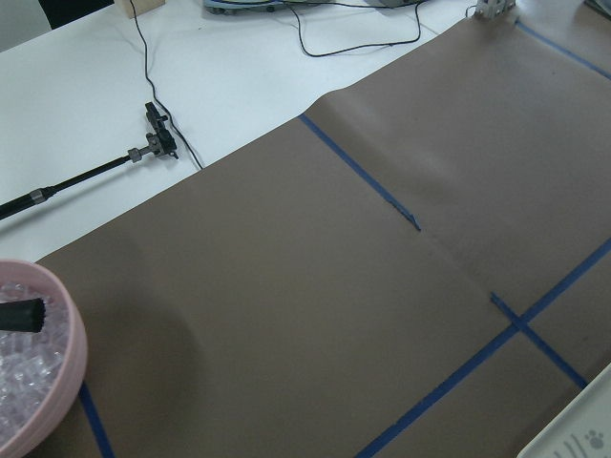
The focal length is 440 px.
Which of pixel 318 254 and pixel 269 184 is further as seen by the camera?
pixel 269 184

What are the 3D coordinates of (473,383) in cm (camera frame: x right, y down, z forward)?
(16.3, 14.8, 43.4)

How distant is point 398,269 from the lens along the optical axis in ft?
1.659

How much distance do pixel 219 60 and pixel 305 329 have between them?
1.684 ft

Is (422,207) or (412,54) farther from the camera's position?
(412,54)

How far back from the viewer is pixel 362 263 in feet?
1.682

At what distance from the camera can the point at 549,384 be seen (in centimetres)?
42.8

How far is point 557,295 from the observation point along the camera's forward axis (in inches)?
18.74

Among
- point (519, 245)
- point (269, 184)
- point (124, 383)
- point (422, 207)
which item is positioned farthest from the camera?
point (269, 184)

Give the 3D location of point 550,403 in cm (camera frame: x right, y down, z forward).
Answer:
(23.1, 16.3, 41.9)

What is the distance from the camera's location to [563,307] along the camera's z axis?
0.468 meters

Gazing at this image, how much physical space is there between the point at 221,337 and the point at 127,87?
19.10 inches

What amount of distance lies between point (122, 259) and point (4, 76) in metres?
0.494

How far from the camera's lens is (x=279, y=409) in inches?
17.13

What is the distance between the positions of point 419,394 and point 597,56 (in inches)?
23.28

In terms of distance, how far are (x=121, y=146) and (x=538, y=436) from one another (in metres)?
0.633

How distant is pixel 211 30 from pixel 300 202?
44.7cm

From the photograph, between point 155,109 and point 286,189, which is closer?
point 286,189

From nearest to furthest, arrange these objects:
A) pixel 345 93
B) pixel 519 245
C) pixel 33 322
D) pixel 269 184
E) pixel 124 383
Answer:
pixel 33 322 → pixel 124 383 → pixel 519 245 → pixel 269 184 → pixel 345 93

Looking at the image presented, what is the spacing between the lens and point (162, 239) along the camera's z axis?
21.63 inches

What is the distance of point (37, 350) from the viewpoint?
0.415m

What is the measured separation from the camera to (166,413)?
44.1 centimetres

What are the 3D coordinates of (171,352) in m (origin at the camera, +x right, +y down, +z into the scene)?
(-0.143, 0.129, 0.473)
